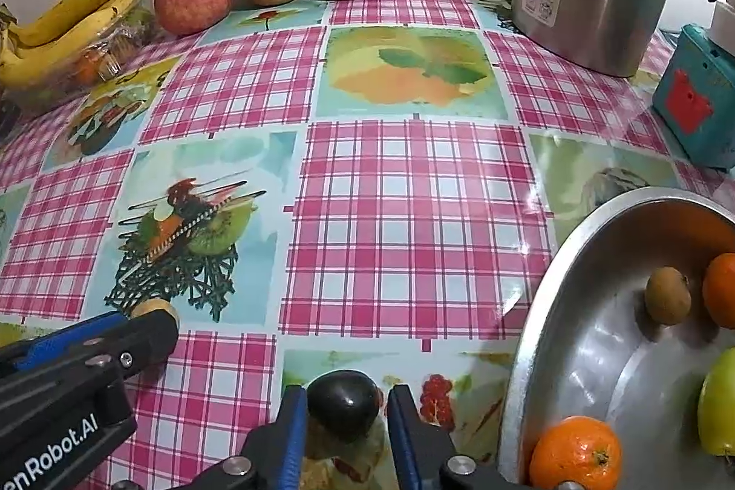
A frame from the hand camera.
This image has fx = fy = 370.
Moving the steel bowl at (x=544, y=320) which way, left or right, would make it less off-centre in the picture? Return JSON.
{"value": "left"}
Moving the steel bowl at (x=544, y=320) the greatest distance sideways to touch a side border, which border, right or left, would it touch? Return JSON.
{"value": "left"}
